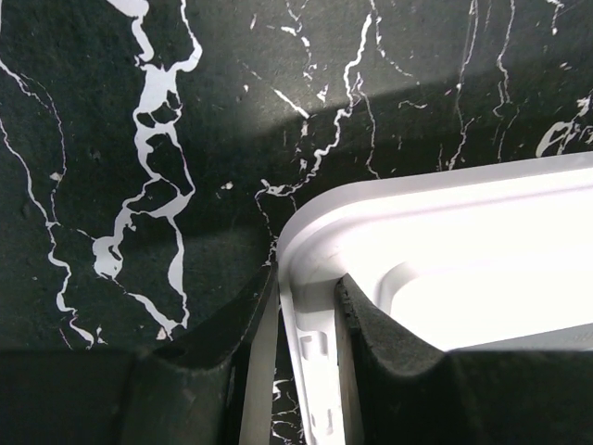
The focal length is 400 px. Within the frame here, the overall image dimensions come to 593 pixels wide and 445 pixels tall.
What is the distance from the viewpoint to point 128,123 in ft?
0.467

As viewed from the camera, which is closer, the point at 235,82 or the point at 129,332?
the point at 235,82

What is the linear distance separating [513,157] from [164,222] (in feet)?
0.552

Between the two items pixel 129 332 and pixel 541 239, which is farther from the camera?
pixel 129 332

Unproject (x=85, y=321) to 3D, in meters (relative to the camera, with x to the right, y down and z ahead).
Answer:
(-0.093, 0.043, 0.178)

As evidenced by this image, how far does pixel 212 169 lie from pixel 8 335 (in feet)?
0.372

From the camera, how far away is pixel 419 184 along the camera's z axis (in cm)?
14.0

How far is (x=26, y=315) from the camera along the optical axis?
17.0 centimetres

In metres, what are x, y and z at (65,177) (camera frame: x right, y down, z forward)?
(-0.083, -0.016, 0.146)

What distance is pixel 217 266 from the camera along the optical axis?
0.182 metres

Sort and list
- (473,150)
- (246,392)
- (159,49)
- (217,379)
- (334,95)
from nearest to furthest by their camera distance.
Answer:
(217,379) < (246,392) < (159,49) < (334,95) < (473,150)

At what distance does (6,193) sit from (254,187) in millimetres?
88

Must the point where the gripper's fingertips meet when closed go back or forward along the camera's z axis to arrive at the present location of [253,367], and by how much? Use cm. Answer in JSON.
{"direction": "back", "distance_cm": 6.4}

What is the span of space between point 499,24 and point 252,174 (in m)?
0.118

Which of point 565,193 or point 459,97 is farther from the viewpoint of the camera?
point 459,97

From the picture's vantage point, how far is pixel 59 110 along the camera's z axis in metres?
0.135

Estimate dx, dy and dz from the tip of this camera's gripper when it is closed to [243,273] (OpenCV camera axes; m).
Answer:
(-0.028, 0.004, 0.039)

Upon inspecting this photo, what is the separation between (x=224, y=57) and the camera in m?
0.139

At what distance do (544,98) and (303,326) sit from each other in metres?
0.153

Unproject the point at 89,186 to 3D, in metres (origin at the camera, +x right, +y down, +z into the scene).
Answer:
(-0.076, -0.013, 0.150)

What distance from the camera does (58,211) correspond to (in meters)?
0.152

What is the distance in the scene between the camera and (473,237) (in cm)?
14.7

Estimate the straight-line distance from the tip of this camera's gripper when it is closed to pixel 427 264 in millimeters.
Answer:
47

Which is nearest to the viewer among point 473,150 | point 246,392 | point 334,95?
point 246,392

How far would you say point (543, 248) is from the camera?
15.4cm

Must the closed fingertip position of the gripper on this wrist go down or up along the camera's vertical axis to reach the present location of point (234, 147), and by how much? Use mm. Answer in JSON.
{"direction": "up", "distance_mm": 48}

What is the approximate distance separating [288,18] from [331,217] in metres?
0.070
